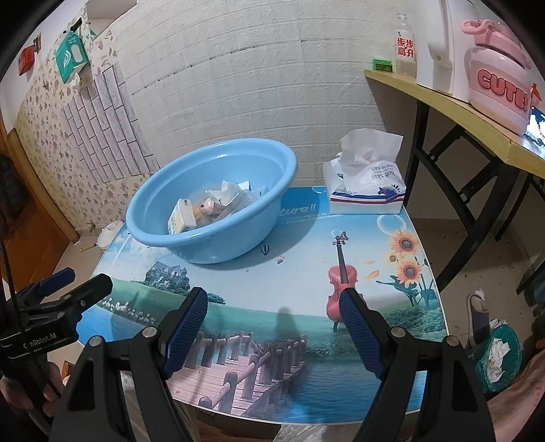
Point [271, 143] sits 31.3 cm from the camera.
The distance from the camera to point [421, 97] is 22.0 cm.
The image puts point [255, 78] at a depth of 53.7 cm.
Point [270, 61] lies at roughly 49.0 cm from the camera.
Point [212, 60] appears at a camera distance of 48.7 cm.
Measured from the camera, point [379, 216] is 29.5 cm away.
